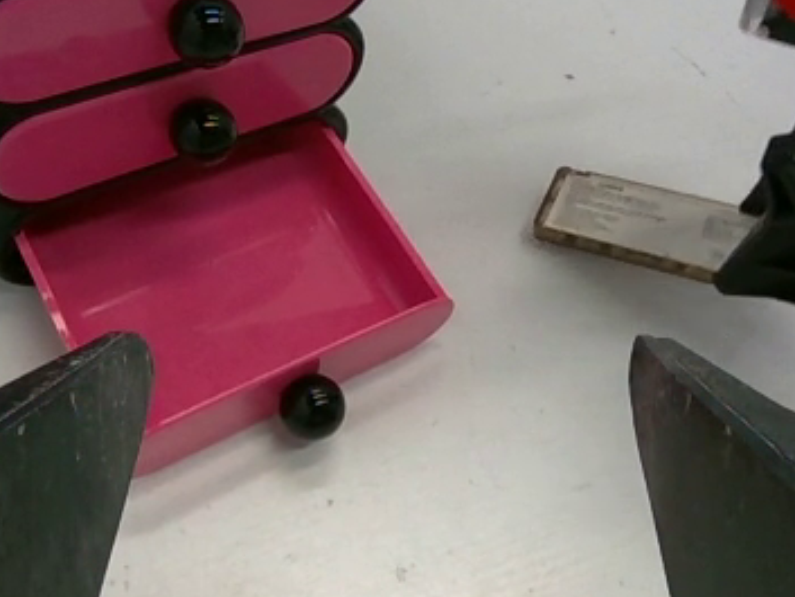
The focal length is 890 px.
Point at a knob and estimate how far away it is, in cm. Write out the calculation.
Position in the image: (206, 28)
Edge pixels: (170, 30), (244, 30)
Apparent size = 244 - 170 = 74 px
Physical size ~ 2.9 cm
Depth = focal length * physical size / apparent size = 890 * 2.9 / 74 = 34.9 cm
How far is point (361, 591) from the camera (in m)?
0.384
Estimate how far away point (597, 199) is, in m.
0.528
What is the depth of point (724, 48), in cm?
69.1
